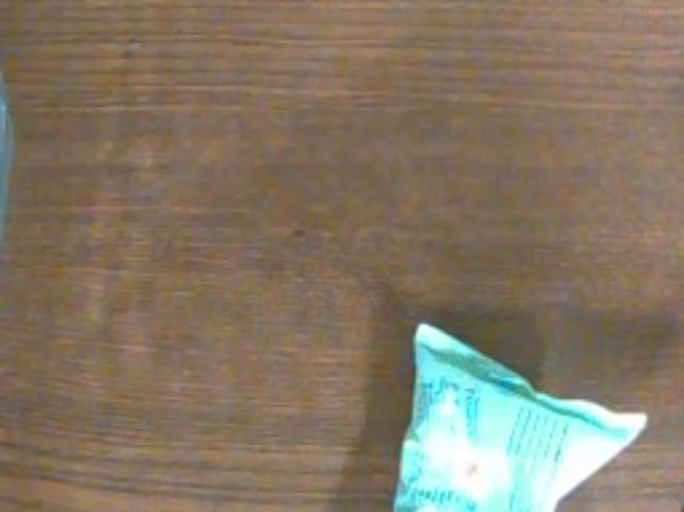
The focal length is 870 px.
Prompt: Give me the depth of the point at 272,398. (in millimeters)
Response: about 358 mm

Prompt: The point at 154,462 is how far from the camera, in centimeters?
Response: about 35.3 cm

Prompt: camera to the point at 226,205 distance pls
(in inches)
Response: about 14.5 in

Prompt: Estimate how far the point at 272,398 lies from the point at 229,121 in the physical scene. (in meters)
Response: about 0.118 m

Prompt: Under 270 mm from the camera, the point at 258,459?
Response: no

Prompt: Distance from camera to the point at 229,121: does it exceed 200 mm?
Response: yes

